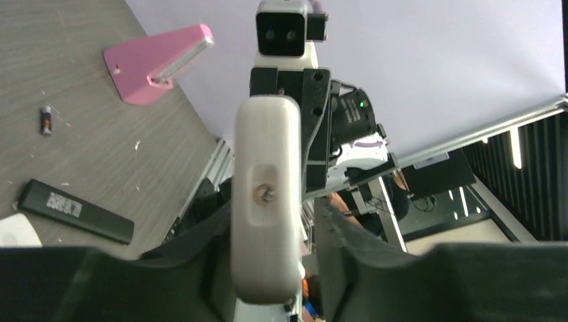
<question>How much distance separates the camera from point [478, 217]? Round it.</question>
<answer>4.42 m.</answer>
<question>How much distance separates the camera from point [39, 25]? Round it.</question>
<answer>0.44 m.</answer>
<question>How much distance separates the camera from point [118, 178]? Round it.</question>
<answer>0.47 m.</answer>
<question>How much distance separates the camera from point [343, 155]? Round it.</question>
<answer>0.46 m.</answer>
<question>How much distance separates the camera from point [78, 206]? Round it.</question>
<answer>0.38 m.</answer>
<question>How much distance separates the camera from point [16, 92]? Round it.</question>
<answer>0.37 m.</answer>
